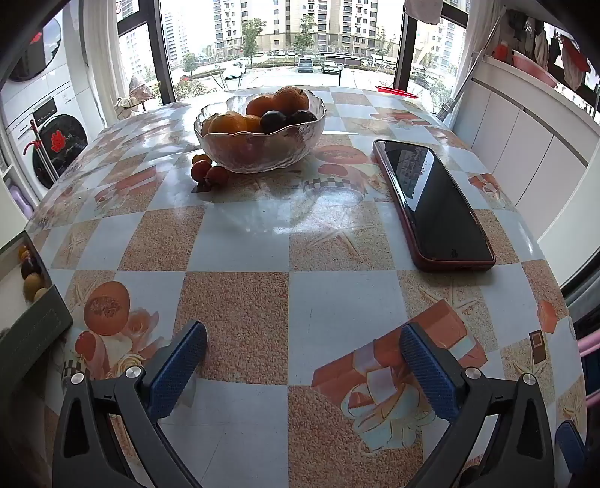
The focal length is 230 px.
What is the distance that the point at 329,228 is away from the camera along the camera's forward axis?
15.2cm

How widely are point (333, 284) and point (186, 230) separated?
0.361ft

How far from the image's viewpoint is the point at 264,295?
124 millimetres

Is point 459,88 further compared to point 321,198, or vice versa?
point 459,88

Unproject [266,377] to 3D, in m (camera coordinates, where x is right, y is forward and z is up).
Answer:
(-0.017, 0.098, -0.057)

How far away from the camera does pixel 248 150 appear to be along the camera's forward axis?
0.522 ft

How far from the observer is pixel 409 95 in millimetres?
1094

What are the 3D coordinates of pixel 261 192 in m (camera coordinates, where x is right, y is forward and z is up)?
(-0.031, 0.175, 0.050)

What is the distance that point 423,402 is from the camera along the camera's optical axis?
87 millimetres

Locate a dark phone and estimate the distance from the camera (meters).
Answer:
(431, 199), 0.161 meters

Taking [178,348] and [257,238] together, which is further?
[257,238]

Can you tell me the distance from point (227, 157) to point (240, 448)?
7.52 inches

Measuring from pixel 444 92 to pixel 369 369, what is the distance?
76.69 inches

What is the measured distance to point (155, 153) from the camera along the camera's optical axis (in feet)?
0.764

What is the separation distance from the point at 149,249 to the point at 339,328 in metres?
0.141

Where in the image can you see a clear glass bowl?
(258, 146)

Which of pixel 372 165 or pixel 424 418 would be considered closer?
pixel 424 418

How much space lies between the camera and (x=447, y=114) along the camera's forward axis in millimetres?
1131

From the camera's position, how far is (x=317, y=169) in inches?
7.63
